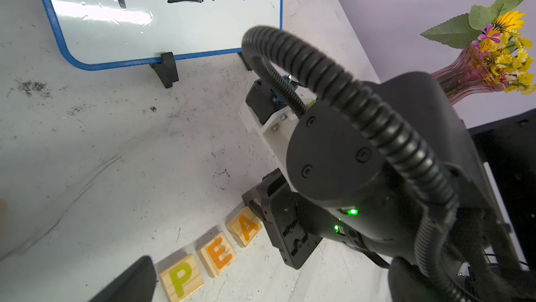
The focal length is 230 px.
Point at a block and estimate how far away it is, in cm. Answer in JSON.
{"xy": [182, 278], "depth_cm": 20.9}
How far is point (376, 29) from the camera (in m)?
0.707
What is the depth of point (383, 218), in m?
0.098
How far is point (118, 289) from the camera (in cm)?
7.4
